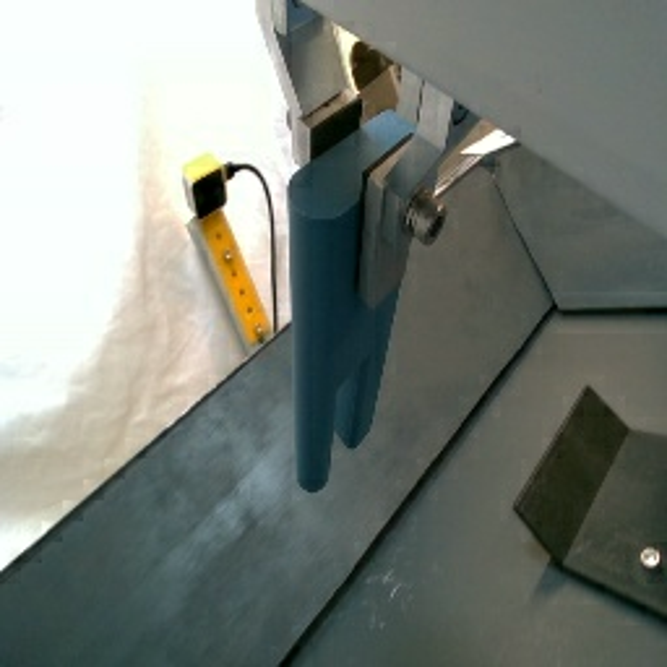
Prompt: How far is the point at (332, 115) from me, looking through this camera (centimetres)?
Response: 12.5

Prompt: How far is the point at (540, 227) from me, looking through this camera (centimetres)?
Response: 56.1

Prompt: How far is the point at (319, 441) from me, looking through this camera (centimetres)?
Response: 19.2

